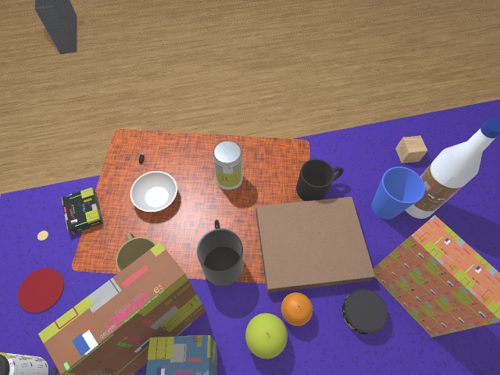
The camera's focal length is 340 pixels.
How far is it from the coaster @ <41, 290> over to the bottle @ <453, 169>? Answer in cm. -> about 87 centimeters
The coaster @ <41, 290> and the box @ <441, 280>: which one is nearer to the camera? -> the box
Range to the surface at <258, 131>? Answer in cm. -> about 173 centimeters
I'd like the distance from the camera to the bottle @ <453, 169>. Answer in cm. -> about 66 centimeters
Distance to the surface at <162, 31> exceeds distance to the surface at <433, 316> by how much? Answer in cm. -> about 144 centimeters
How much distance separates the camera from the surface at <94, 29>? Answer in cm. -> about 210 centimeters
